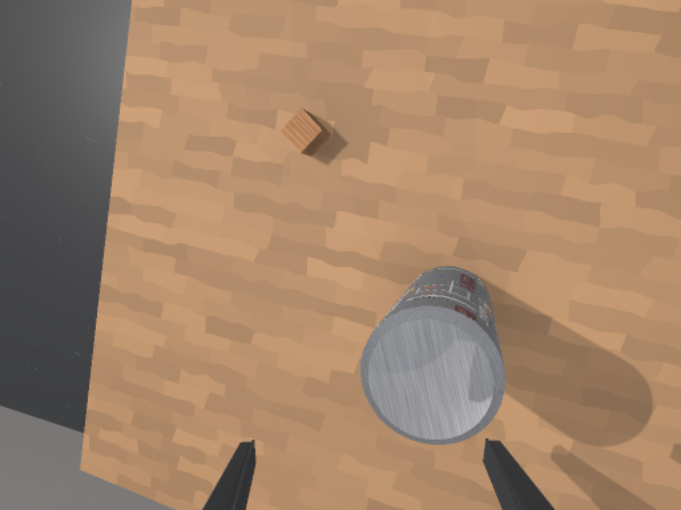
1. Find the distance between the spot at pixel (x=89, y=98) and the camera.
35.7 centimetres
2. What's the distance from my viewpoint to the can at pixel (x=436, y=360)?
16.5 centimetres
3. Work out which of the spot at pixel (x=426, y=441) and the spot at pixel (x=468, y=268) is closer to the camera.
the spot at pixel (x=426, y=441)
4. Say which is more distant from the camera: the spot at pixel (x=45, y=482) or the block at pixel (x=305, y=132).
the spot at pixel (x=45, y=482)
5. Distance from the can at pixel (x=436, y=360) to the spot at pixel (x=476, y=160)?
15.9 centimetres
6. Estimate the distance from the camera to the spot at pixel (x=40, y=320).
39.3 centimetres
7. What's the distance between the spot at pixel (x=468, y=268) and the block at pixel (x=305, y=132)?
13.4 centimetres
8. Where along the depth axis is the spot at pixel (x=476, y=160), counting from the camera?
28.2 centimetres
